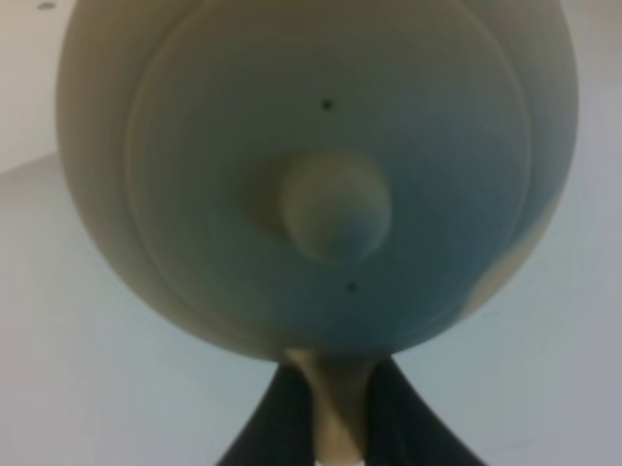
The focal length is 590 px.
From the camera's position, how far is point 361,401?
108 millimetres

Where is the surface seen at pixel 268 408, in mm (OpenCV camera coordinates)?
(-7, 28, 95)

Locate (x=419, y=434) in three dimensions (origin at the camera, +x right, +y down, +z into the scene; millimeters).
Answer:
(15, 29, 86)

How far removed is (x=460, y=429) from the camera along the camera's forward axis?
36.9cm

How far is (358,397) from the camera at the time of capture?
4.23 inches

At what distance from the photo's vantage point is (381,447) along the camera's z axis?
9.4 centimetres

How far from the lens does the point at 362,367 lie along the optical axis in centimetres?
10.9

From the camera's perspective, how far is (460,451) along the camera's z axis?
8.1 centimetres

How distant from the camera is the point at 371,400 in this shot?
0.329 ft

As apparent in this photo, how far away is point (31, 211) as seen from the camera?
0.469 metres

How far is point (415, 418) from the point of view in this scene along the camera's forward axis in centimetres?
9.0

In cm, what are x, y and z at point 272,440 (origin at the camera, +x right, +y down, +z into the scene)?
(-0.6, 3.0, 8.6)
